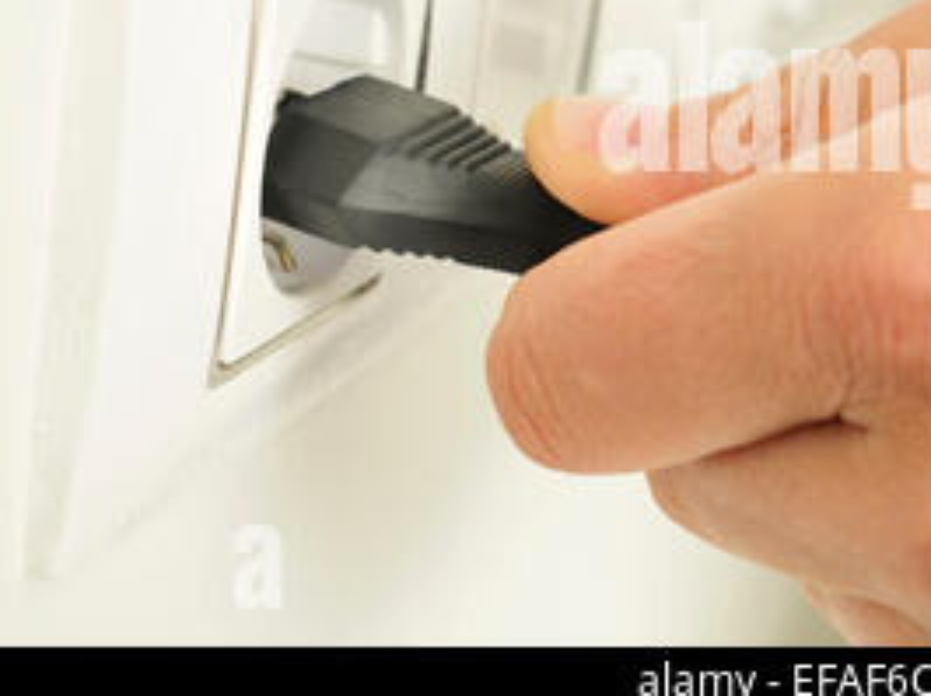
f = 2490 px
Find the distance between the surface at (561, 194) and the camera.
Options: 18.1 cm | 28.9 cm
28.9 cm

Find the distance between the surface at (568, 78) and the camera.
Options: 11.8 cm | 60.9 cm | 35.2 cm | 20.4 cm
35.2 cm

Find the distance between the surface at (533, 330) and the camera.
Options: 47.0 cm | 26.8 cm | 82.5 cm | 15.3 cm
26.8 cm

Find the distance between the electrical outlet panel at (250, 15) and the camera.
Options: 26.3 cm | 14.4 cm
26.3 cm

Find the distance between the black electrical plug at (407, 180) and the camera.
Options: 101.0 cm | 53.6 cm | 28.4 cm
28.4 cm

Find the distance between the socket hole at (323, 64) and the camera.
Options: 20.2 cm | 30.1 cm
30.1 cm

